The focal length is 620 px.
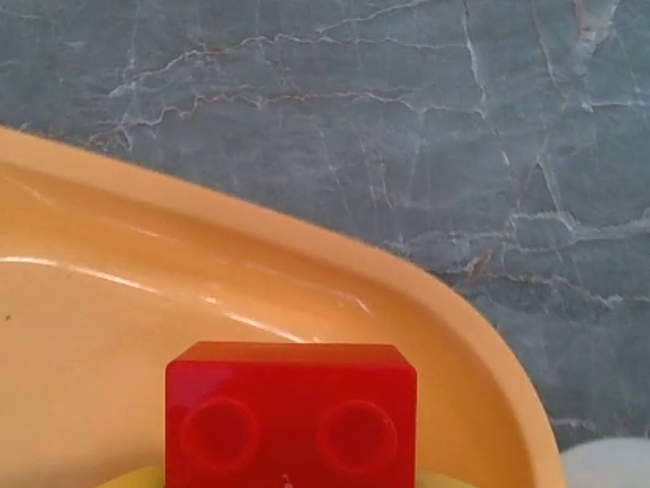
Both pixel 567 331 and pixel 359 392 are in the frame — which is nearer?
pixel 359 392

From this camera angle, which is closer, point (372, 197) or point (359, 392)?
point (359, 392)

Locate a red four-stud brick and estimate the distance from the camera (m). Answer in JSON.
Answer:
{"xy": [288, 449], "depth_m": 0.075}

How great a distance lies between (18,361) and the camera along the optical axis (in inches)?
5.92

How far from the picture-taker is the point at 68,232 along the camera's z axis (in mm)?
148

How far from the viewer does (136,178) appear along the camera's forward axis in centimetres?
10.0

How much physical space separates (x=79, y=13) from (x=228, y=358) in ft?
0.428

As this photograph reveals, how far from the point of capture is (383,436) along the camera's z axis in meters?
0.075

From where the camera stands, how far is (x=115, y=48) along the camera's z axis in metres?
0.168

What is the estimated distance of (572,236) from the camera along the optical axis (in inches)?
7.25

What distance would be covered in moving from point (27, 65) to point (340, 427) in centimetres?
14.0

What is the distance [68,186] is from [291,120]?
0.083 metres

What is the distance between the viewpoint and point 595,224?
186mm

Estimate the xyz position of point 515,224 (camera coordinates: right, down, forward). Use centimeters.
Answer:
(5.4, -0.5, 18.2)

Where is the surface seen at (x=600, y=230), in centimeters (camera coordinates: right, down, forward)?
(8.0, -0.4, 18.6)

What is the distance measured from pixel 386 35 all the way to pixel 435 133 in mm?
31

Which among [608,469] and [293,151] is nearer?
[608,469]

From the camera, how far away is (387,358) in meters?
0.083
